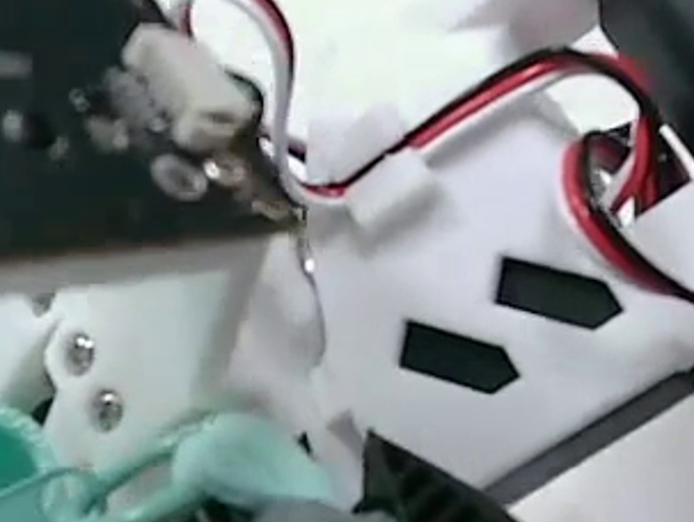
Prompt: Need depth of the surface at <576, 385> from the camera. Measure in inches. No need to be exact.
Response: 5 in

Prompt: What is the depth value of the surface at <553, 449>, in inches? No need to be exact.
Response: 5 in

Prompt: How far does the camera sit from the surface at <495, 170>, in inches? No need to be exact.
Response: 6 in

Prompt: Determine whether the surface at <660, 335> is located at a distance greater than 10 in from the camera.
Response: no

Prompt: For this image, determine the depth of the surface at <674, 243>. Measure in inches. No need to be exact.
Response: 5 in

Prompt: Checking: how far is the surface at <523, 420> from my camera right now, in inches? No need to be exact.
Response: 5 in

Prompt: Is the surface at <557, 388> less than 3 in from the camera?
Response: no

